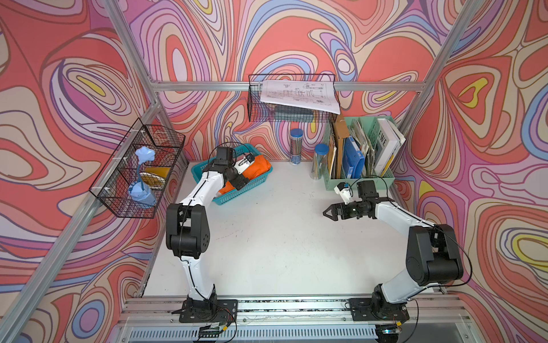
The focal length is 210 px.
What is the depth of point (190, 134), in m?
1.120
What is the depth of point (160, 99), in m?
0.956
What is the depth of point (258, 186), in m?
1.105
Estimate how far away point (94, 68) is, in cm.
64.5
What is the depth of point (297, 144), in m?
1.112
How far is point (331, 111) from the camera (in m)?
0.772
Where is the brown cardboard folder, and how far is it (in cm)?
(340, 126), 90.3 cm
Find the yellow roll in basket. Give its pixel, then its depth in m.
(153, 177), 0.715 m
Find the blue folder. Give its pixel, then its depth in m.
(354, 160), 0.972 m
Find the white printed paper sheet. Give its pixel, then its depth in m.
(314, 95), 0.846 m
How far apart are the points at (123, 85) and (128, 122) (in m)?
0.138
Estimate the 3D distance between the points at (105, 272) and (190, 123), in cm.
71.5
